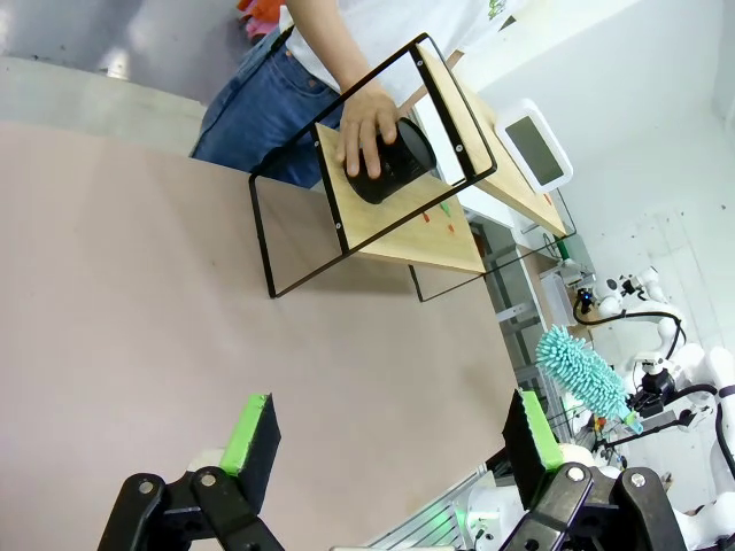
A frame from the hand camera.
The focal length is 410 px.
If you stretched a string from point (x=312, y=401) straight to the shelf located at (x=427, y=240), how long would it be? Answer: Best guess: 31 cm.
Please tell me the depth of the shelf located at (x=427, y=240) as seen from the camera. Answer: It's about 66 cm away.
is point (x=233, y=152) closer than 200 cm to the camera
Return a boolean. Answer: true
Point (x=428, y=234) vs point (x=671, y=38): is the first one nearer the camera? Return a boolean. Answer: true
